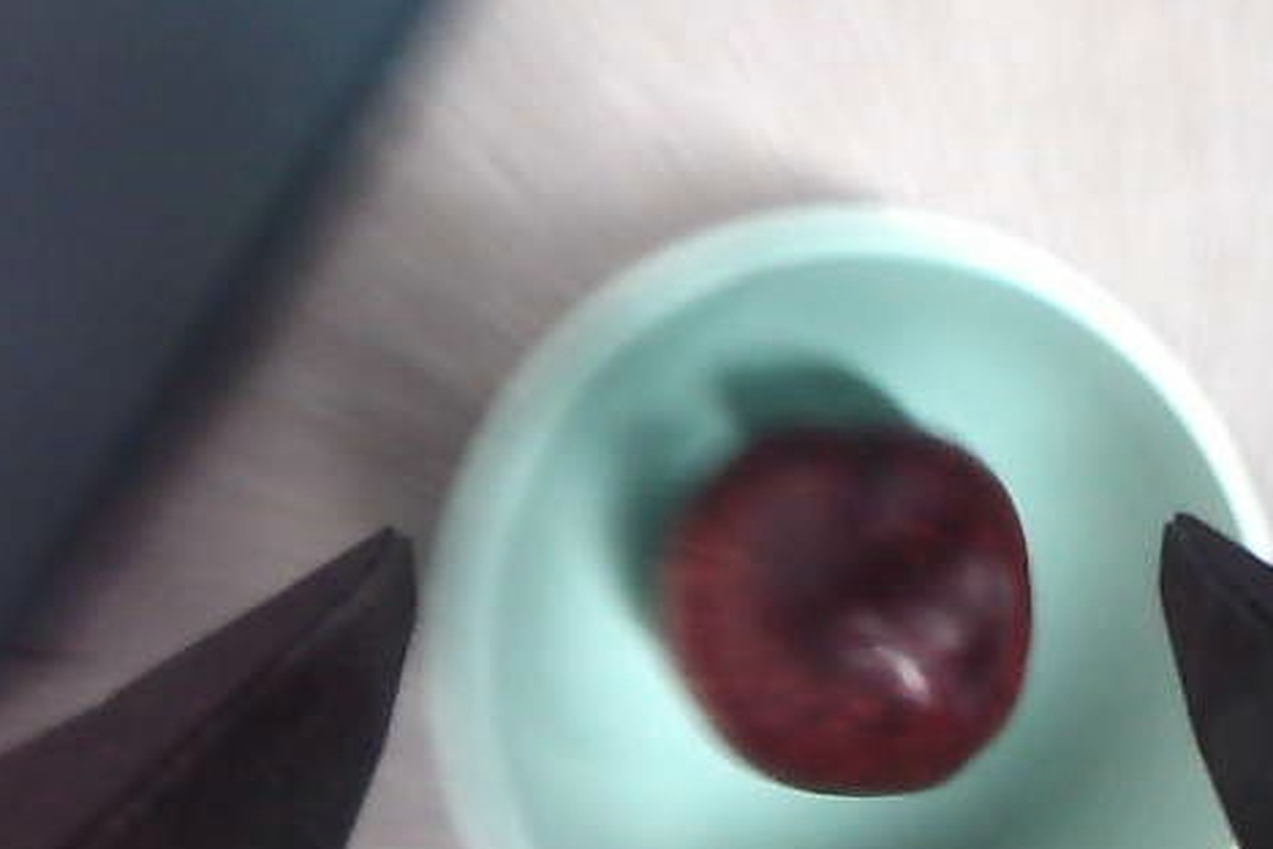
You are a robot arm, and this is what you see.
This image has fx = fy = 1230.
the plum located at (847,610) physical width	5.8 centimeters
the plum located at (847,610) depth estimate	17.8 centimeters
